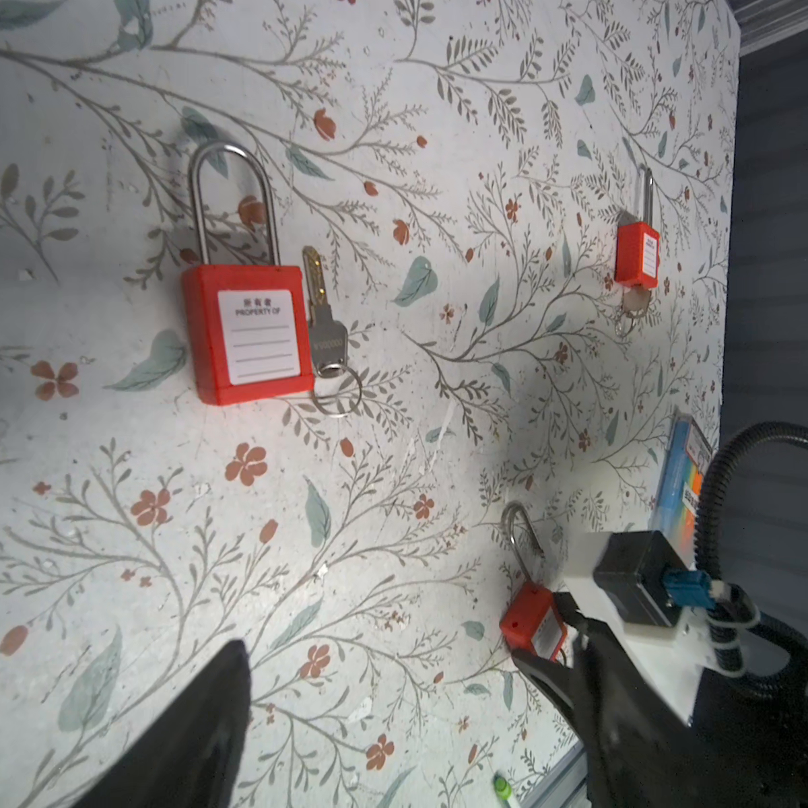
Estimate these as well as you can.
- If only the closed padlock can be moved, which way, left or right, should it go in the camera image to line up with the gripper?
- right
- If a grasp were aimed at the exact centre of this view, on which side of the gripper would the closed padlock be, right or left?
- left
